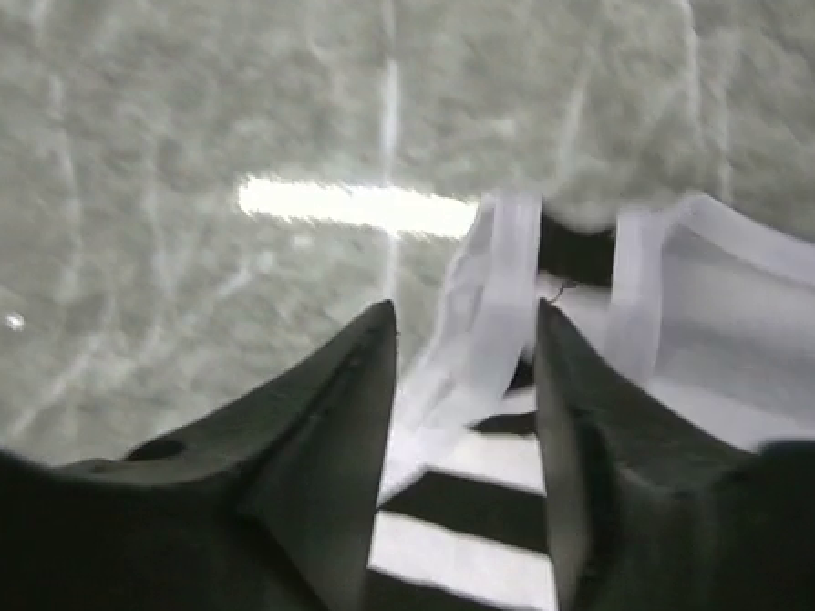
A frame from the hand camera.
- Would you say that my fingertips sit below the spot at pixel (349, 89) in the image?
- Yes.
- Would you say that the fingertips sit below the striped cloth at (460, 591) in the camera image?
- No.
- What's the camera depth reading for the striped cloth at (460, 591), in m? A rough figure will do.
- 0.23 m.
